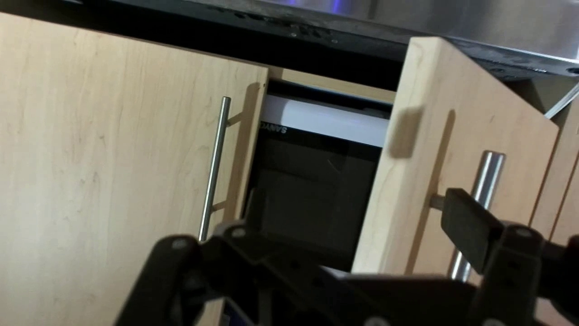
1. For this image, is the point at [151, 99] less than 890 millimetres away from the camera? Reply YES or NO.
YES
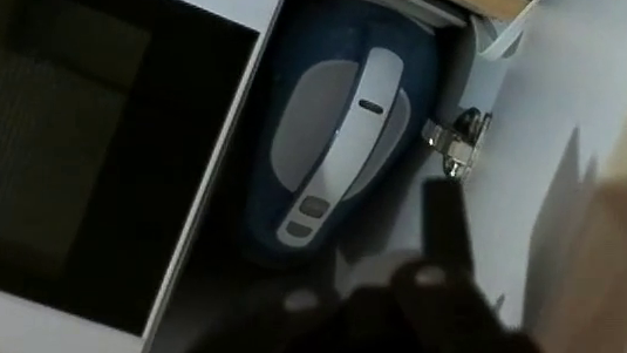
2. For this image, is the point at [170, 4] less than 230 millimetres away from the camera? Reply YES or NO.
NO
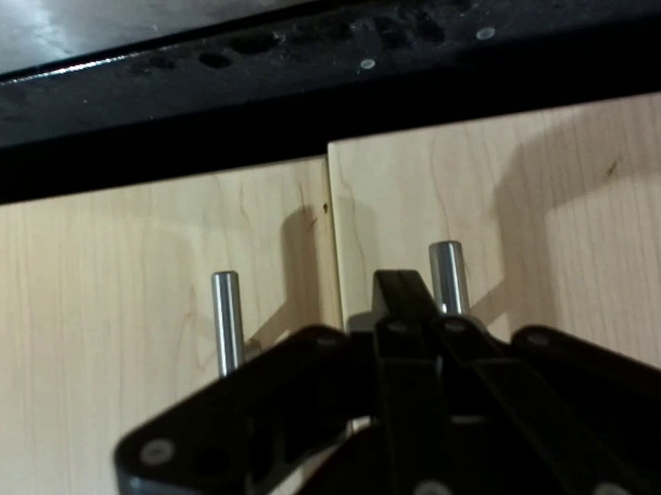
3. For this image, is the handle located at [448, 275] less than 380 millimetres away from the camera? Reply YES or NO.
YES
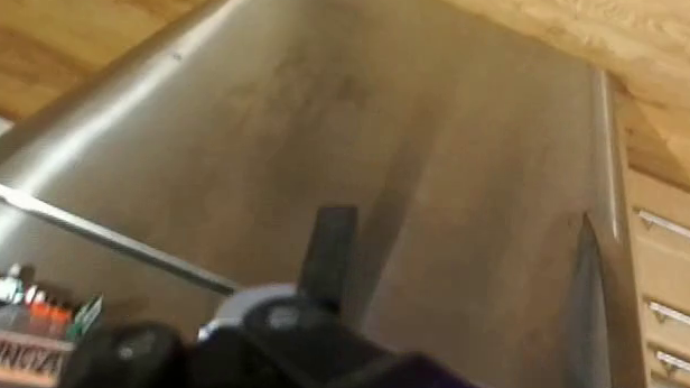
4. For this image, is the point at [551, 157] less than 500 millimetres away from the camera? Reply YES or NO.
NO
